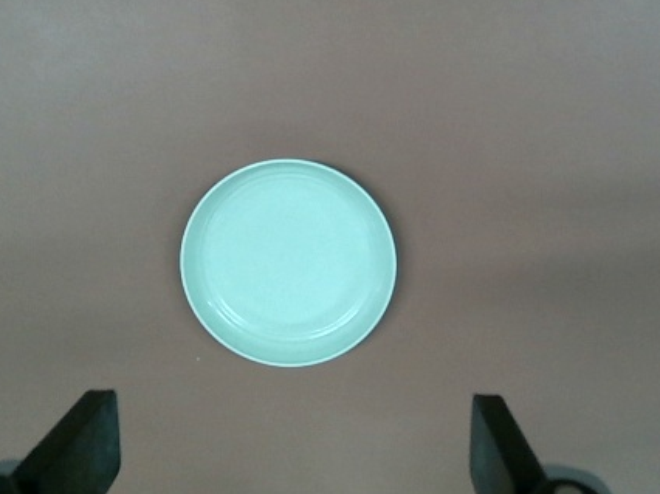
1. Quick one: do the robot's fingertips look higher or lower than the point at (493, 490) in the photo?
higher
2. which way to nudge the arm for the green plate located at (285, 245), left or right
left
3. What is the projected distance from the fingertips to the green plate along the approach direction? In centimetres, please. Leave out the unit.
40.3
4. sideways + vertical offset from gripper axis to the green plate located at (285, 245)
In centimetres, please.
left by 3.7, then down by 4.0
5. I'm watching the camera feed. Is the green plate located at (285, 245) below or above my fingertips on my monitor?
above
